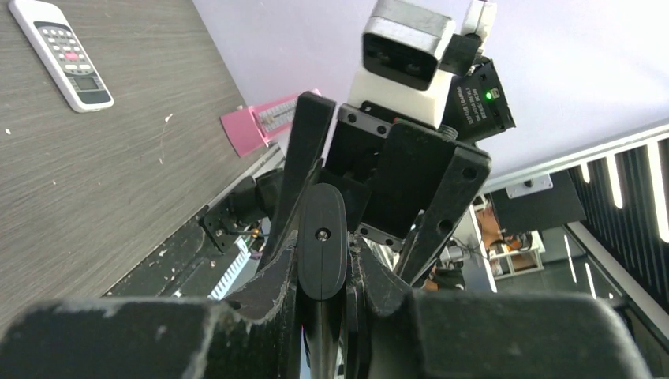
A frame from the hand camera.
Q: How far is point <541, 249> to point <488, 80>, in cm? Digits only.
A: 486.9
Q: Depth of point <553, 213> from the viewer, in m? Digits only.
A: 0.928
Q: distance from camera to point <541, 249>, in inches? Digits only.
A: 170.0
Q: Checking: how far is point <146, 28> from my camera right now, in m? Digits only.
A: 0.578
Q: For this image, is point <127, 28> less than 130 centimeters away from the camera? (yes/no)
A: yes
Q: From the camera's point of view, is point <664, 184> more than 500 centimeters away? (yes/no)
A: no
